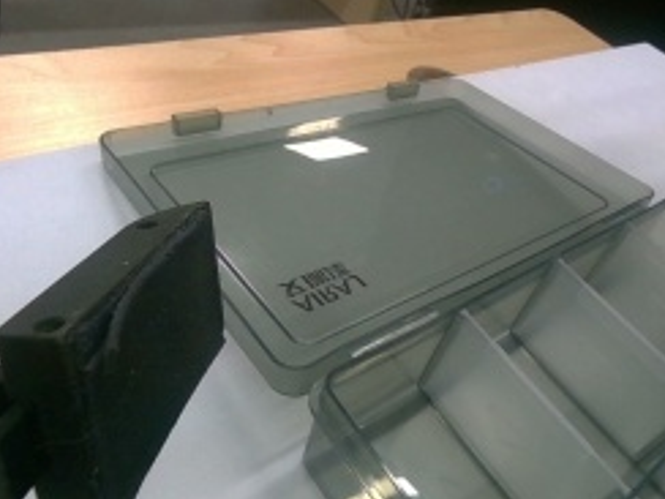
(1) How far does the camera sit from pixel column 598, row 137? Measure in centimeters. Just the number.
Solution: 34.8
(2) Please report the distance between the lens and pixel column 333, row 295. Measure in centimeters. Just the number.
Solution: 20.2
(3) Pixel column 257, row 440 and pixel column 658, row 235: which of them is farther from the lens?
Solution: pixel column 658, row 235
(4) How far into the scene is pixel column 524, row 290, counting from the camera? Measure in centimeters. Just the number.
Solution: 19.6
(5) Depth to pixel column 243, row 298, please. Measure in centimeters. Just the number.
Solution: 19.1
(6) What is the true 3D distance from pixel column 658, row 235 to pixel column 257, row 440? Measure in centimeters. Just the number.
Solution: 17.6
